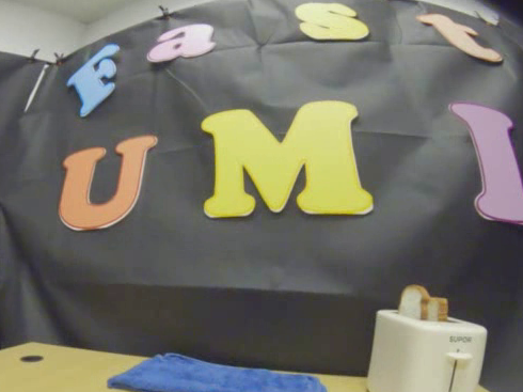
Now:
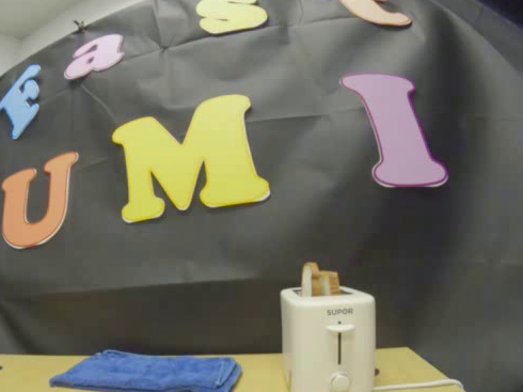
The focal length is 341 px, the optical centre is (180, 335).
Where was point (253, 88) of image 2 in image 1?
[357, 98]
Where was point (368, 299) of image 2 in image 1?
[481, 330]
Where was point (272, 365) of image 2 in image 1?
[355, 388]
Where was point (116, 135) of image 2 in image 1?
[206, 123]
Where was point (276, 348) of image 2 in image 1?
[359, 371]
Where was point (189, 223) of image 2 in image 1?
[279, 227]
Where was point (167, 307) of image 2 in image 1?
[244, 313]
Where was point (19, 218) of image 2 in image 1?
[81, 198]
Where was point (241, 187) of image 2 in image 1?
[343, 197]
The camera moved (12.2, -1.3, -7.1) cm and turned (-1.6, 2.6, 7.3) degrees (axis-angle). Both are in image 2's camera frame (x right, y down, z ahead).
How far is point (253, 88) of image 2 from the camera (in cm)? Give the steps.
Same point in image 1: (357, 98)
Lens distortion: too large to triangulate
Estimated depth ≈ 54.8 cm
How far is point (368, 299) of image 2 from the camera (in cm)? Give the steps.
Same point in image 1: (481, 330)
Lens distortion: too large to triangulate
Estimated depth ≈ 39.2 cm
